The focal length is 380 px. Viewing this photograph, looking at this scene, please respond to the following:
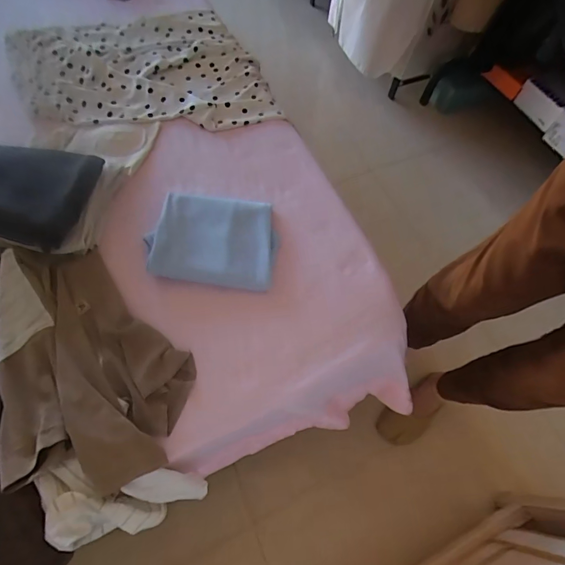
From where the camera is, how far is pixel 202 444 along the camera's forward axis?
1.728ft

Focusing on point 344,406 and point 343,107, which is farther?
point 343,107

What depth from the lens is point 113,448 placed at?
0.470 metres

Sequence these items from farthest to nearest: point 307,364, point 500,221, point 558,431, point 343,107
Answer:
point 343,107
point 500,221
point 558,431
point 307,364

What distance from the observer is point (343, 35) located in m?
1.492

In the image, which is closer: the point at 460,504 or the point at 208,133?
the point at 208,133

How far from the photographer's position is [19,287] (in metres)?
0.555

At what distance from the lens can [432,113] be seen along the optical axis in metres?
1.564

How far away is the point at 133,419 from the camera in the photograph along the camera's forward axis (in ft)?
1.688

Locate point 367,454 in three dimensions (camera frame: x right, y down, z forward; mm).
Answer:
(217, 438, 993)

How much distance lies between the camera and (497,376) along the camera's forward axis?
733 millimetres

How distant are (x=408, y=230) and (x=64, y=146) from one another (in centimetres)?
113.8

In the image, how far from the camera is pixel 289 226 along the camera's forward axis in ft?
2.185

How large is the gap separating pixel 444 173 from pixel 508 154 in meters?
0.212

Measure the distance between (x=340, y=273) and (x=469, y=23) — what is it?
1076mm

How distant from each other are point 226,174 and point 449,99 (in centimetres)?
124.3

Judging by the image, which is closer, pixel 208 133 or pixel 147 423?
pixel 147 423

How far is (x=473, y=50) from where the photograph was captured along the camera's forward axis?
54.89 inches

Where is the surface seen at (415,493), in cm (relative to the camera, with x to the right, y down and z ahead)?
(32.7, 51.9, 96.6)

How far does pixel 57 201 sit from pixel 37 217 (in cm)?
3.9

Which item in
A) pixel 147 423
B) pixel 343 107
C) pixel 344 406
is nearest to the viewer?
pixel 147 423

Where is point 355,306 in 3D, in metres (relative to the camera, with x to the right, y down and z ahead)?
(0.116, 0.038, 0.617)

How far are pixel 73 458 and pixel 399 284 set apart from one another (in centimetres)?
121.6
